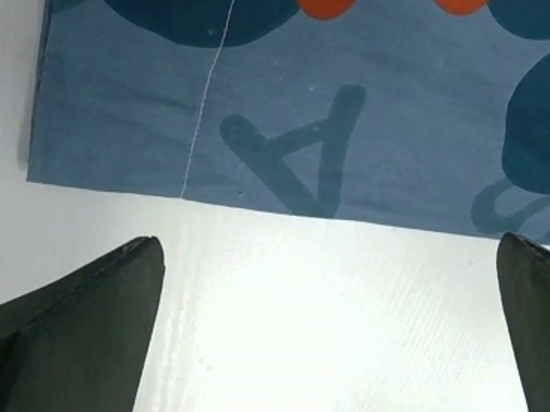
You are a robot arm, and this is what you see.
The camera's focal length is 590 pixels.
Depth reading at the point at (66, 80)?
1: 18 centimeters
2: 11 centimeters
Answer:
1
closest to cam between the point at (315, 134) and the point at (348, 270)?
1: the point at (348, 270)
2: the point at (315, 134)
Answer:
2
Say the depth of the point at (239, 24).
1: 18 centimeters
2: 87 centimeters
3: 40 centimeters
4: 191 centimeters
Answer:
1
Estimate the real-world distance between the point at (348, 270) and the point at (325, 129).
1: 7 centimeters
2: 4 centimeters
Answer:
1
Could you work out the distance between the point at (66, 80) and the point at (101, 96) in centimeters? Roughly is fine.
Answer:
1 centimeter
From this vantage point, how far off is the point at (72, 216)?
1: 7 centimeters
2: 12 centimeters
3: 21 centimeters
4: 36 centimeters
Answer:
3
